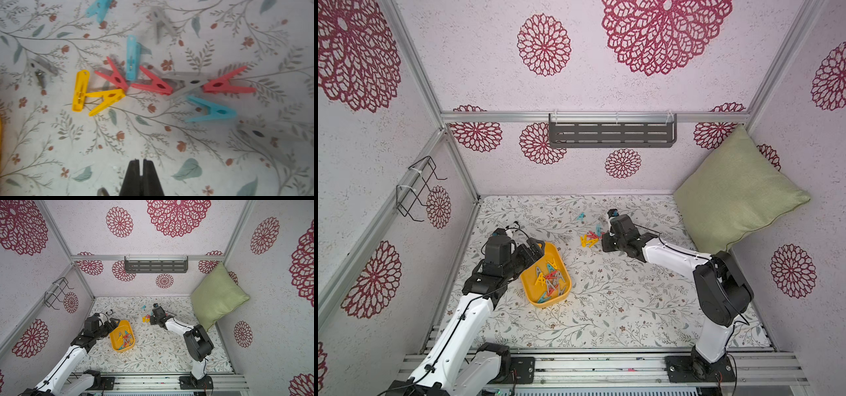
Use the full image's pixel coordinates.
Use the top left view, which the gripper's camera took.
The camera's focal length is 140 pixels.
the point at (123, 49) camera range = 8.2 in
further back: the point at (119, 51) or the loose clothespins at pixel (150, 87) = the point at (119, 51)
the point at (148, 195) or the point at (181, 180) in front = the point at (148, 195)
lens-to-point at (248, 8) distance = 8.1 in
the point at (187, 174) z distance from camera = 6.7 in
distance camera to the point at (79, 38) = 8.5 in
spatial distance the loose clothespins at pixel (150, 87) to the point at (79, 38) = 6.0 in
